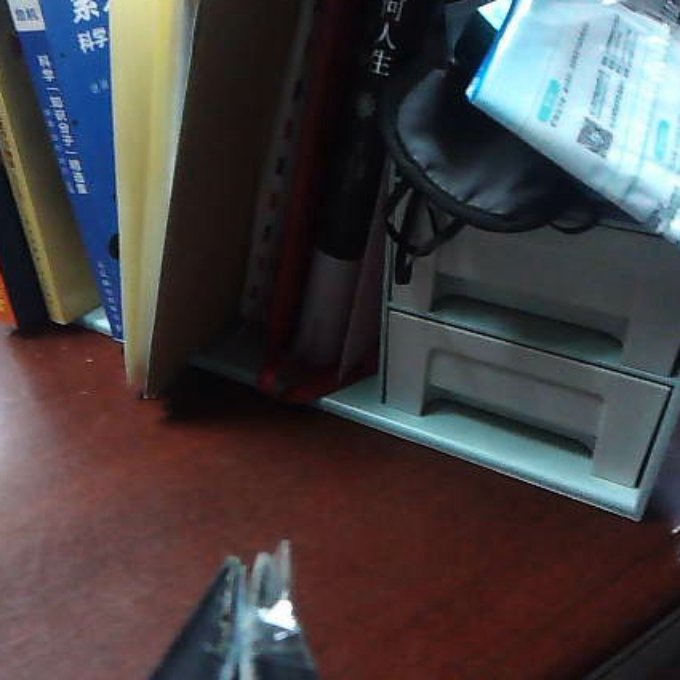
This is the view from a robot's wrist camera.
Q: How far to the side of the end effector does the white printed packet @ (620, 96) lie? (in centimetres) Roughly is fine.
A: 11 centimetres right
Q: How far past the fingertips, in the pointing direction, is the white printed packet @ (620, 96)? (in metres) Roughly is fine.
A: about 0.18 metres
